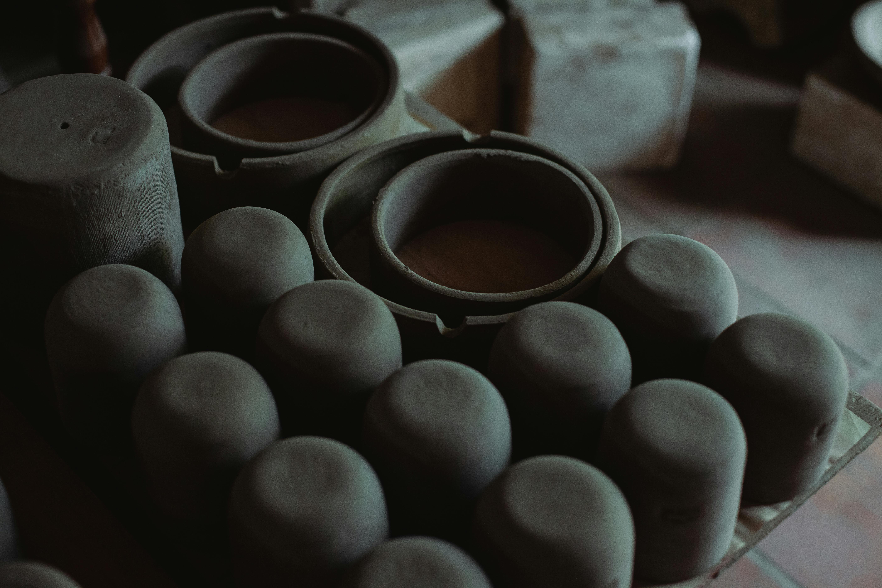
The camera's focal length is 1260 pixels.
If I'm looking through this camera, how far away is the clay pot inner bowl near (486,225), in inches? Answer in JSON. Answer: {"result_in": 29.5}
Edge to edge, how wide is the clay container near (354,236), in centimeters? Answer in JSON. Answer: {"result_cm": 17.1}
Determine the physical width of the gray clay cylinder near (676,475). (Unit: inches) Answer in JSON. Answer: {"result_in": 2.3}
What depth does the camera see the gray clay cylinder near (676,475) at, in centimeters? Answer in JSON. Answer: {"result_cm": 55.3}
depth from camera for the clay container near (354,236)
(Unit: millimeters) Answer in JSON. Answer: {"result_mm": 744}
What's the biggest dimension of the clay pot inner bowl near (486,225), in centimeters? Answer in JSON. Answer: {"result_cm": 13.0}
